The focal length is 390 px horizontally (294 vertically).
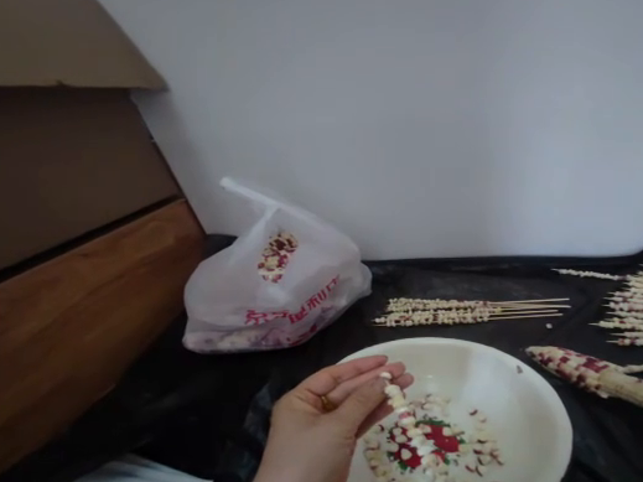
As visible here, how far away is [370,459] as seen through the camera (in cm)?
30.2

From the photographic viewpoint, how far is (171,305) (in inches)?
23.83

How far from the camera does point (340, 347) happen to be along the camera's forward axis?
483mm

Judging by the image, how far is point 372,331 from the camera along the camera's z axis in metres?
0.50

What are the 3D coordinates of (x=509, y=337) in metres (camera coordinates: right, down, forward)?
(0.225, 0.152, 0.421)

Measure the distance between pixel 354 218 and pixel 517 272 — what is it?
0.28 meters

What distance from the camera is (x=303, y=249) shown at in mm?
435

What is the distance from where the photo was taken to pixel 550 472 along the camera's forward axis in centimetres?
21.2

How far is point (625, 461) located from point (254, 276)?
15.73 inches

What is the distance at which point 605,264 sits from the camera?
0.54 meters

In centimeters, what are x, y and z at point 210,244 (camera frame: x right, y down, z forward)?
(-18.7, 1.3, 72.0)

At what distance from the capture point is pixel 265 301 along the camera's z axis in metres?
0.43

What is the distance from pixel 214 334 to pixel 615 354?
46.5 cm

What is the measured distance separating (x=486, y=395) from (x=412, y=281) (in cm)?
27.8

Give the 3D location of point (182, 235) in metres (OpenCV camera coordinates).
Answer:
(-0.211, -0.007, 0.657)

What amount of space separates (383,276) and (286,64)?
466mm

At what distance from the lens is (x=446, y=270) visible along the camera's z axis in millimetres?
608

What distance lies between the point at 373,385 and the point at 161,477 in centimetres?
22.2
